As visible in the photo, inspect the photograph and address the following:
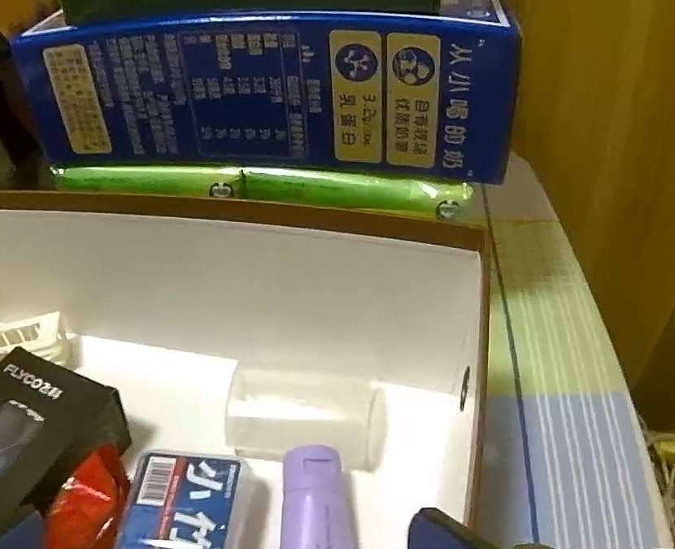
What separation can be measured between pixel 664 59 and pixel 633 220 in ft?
0.607

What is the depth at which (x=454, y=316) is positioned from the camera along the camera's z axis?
0.295m

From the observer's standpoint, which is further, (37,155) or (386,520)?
(37,155)

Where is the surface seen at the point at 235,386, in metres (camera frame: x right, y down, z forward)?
(-0.054, 0.059, 0.315)

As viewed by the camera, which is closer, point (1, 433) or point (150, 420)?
point (1, 433)

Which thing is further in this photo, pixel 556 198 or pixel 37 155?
pixel 556 198

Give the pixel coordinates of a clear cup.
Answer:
[304,416]

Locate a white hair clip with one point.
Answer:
(1, 342)

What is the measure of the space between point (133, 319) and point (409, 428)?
172 mm

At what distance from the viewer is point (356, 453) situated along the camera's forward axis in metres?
0.298

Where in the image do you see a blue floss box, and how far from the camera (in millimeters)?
(188, 538), 239 millimeters

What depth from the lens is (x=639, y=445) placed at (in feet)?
1.029

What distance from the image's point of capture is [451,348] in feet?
1.013

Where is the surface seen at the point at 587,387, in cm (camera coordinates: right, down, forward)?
(15.4, 6.2, 34.5)

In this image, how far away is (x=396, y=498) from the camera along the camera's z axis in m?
0.289

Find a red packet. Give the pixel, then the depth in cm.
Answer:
[86,522], 23.6 cm

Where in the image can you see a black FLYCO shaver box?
(7, 447)

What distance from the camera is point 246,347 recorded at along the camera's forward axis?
1.120 ft

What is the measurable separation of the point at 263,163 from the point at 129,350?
0.464 feet

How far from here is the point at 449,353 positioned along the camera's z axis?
311 millimetres

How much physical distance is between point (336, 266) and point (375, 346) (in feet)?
0.179

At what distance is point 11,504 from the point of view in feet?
0.758
